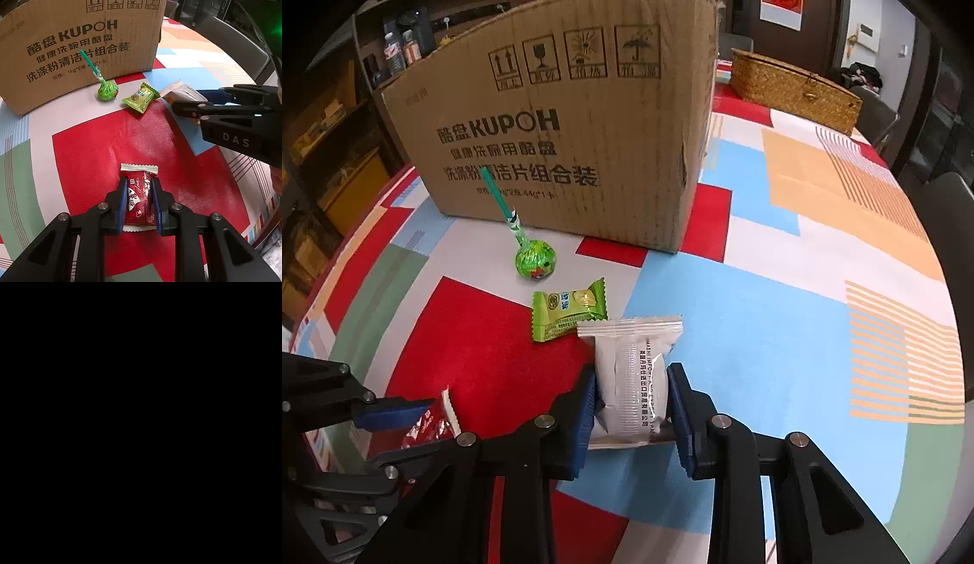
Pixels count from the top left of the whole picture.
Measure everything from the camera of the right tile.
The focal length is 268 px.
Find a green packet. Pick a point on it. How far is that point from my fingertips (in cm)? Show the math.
Where the fingertips would meet: pixel (634, 372), depth ~ 12.9 cm
Green packet: pixel (569, 308), depth ~ 13.7 cm
Ahead = object depth - fingertip depth = 13.7 - 12.9 = 0.8 cm
Right of the fingertips ~ -3.3 cm
Down from the fingertips ~ -3.1 cm
Straight-line distance = sqrt(ahead**2 + right**2 + down**2) = sqrt(0.8**2 + (-3.3)**2 + (-3.1)**2) = 4.6 cm
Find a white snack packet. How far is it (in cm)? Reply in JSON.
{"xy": [632, 378], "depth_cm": 9.9}
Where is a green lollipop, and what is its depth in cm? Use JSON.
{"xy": [535, 261], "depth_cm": 14.9}
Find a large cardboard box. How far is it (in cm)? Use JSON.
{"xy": [563, 131], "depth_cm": 10.5}
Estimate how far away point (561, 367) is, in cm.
13.5
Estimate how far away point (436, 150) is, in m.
0.13
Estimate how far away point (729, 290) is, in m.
0.15
